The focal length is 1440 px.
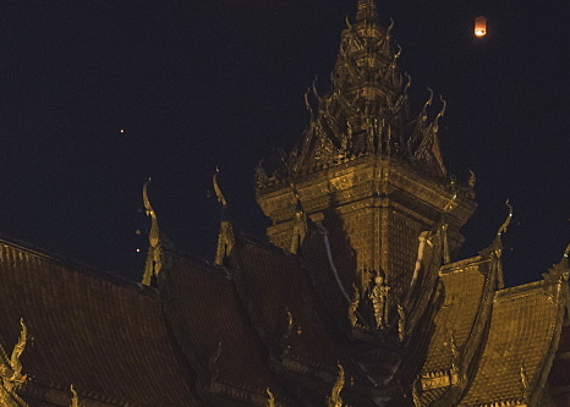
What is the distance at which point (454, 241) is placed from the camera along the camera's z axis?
86.7ft

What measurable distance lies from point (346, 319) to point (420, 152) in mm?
3916

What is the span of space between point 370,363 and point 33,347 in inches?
255

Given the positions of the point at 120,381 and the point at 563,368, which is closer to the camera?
the point at 120,381

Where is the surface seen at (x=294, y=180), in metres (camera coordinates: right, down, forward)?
(0.17, -0.42, 26.09)

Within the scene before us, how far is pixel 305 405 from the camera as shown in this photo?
2119 cm

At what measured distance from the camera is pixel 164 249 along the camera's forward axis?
71.2 feet

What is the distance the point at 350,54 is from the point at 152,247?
25.0 ft

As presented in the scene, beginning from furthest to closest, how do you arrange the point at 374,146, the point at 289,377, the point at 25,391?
the point at 374,146
the point at 289,377
the point at 25,391

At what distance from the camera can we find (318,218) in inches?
1011

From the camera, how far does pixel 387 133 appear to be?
25.5 metres

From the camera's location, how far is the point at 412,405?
2181 centimetres

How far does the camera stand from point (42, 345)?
1879cm

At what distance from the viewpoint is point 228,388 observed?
20341mm

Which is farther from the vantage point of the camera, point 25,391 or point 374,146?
point 374,146

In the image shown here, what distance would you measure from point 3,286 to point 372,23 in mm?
11169

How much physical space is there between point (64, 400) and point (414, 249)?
8.79 m

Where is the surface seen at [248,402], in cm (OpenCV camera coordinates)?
(-52, 285, 2057)

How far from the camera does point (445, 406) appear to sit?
71.0ft

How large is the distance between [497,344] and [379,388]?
199 cm

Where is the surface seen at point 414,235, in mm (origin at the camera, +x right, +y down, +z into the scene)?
(2289, 563, 25455)

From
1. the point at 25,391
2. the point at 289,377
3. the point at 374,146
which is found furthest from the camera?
the point at 374,146
